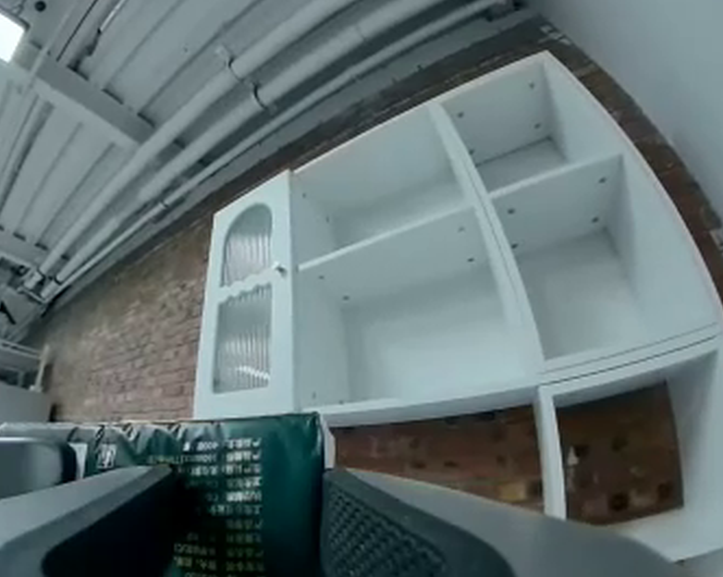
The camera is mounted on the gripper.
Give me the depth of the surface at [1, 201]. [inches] 62.1
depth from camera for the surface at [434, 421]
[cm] 77.8
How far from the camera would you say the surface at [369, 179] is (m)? 0.938
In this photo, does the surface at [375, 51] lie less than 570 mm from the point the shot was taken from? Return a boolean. false
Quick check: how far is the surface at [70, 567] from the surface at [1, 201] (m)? 3.274
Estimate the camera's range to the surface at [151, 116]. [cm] 151.1
